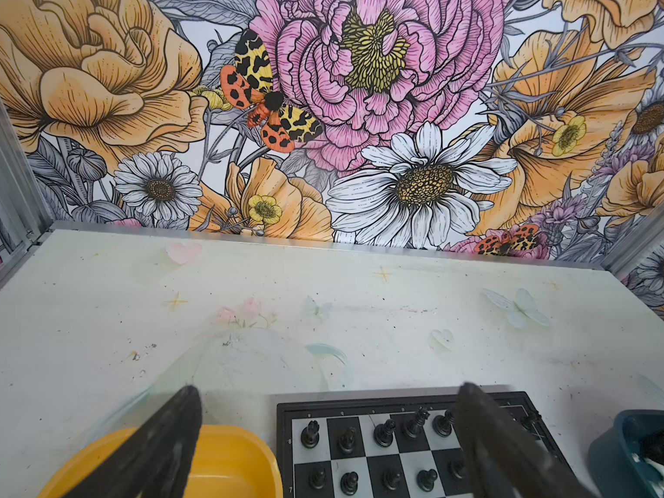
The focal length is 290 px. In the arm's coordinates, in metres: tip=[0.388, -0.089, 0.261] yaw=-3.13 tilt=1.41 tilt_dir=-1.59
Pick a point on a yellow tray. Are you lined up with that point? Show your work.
Yellow tray: at (230, 460)
Where the gripper would land if lowered straight down: below the image
Offset right in the image ≈ -0.044 m
Offset up in the image ≈ 0.054 m
Image right, in the arm's axes = (cos(yaw), sin(yaw)) = (cos(-3.13), sin(-3.13)) = (-1.000, -0.012)
Image up, in the arm's axes = (-sin(yaw), cos(yaw)) = (0.012, -1.000)
Move = offset right × image right + offset up × image up = -0.044 × (-1.000, -0.012) + 0.054 × (0.012, -1.000) = (0.045, -0.053) m
Target = tip + move = (0.388, -0.089) + (0.045, -0.053) = (0.433, -0.142) m
Length of the move = √(0.045² + (-0.053)²) = 0.070 m
Lined up (within 0.02 m)? 0.070 ≥ 0.02, so no
